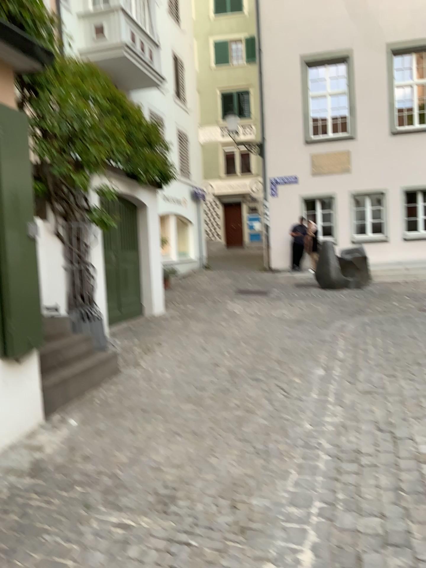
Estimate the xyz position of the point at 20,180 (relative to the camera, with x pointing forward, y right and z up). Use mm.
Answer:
(3215, -1311, 694)

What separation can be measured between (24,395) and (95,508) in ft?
4.01

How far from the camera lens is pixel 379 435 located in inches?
132

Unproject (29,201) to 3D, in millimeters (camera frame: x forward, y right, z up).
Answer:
(3297, -1283, 558)

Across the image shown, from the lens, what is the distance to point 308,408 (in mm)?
3928

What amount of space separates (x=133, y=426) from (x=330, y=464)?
1446 millimetres

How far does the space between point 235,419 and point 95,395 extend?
4.17 feet

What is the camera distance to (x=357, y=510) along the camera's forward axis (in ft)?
8.15

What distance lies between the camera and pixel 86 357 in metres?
4.50

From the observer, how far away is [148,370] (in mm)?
4852

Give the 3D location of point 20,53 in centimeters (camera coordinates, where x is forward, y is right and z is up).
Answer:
(317, -129, 153)

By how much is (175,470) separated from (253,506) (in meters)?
0.57

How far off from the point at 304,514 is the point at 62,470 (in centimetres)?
146

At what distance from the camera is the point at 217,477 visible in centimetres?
285

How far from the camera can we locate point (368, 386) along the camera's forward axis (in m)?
4.35

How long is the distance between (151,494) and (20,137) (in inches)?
95.5

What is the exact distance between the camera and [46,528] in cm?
238

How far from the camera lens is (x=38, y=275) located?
359 cm
